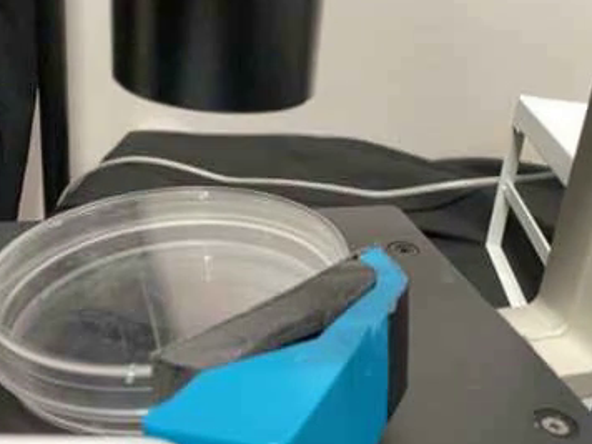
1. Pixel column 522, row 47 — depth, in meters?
approx. 0.714 meters
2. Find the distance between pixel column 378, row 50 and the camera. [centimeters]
approx. 71.7 centimeters
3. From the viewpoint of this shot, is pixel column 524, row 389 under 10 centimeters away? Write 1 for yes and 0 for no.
0
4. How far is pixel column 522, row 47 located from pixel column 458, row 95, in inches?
approx. 3.1 inches
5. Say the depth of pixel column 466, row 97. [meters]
approx. 0.736 meters
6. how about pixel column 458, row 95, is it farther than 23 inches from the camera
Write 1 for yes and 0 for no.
1
